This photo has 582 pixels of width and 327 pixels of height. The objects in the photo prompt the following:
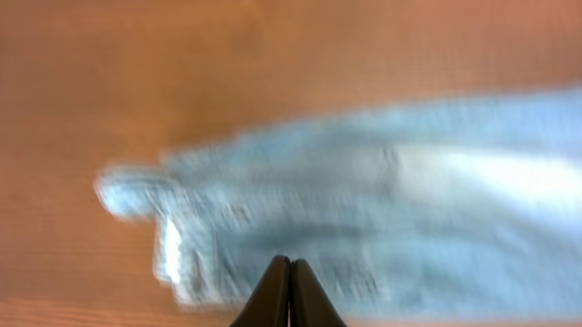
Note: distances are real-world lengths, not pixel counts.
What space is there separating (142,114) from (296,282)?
348 millimetres

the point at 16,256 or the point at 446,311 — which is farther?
the point at 16,256

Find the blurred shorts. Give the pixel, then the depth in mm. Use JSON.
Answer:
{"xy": [383, 210], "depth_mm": 297}

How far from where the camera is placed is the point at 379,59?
12.61 inches

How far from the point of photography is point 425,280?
28.1 centimetres

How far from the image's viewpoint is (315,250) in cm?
30.1

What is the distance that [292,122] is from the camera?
0.326 meters

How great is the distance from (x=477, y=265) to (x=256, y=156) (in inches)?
9.44

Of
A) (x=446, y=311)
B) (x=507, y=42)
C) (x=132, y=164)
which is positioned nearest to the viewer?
(x=446, y=311)

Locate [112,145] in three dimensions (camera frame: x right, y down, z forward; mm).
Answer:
(-215, -21, 360)

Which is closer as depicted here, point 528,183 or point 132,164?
point 528,183

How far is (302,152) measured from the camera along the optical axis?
31.9 cm

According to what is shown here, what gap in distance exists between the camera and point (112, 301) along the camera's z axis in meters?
0.330

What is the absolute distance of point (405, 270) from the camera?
28.5 cm

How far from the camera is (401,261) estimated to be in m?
0.287

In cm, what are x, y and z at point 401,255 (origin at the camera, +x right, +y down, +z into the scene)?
(10.7, 8.9, 28.8)

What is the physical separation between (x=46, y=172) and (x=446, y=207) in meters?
0.464

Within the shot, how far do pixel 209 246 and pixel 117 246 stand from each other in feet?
0.368
